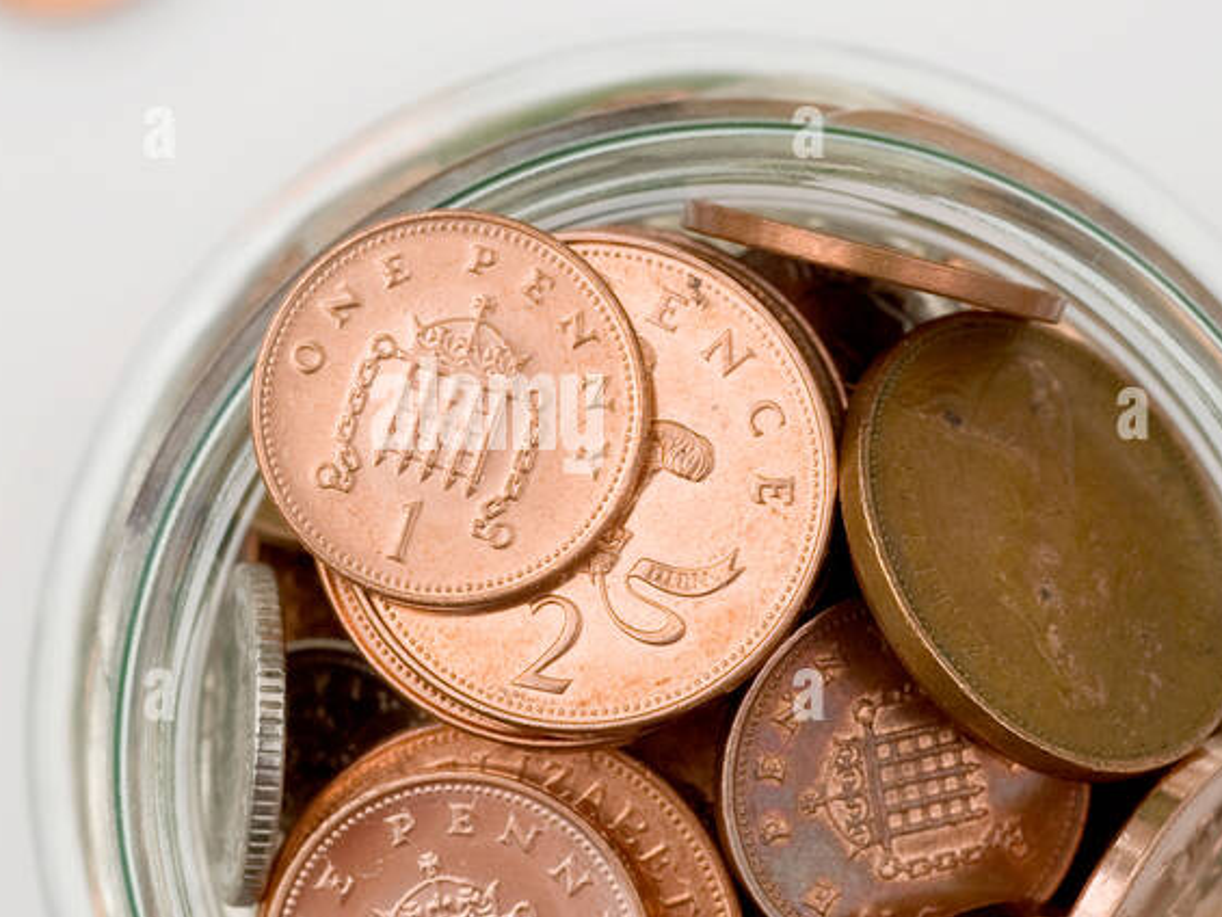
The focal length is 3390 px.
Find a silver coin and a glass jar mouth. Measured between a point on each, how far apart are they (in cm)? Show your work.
Silver coin: pixel (245, 732), depth ≈ 17.4 cm
Glass jar mouth: pixel (877, 195), depth ≈ 18.5 cm
Difference in the image plane ≈ 4.4 cm
Depth difference = 18.5 - 17.4 = 1.1 cm
Total distance = sqrt(difference in the image plane^2 + depth difference^2) = sqrt(4.4^2 + 1.1^2) = 4.5 cm
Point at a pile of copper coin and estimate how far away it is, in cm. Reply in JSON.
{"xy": [727, 747], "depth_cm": 17.3}
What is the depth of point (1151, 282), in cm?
18.0
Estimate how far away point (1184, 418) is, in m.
0.183
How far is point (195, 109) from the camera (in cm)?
20.6
